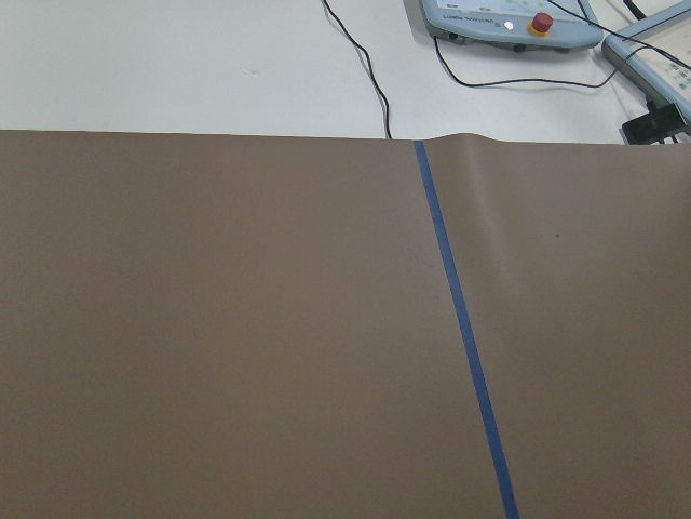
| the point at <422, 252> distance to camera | 446 mm |
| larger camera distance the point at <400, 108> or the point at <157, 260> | the point at <400, 108> |
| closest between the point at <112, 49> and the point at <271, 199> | the point at <271, 199> |
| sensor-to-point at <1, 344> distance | 345 mm |
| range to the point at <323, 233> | 435 mm |
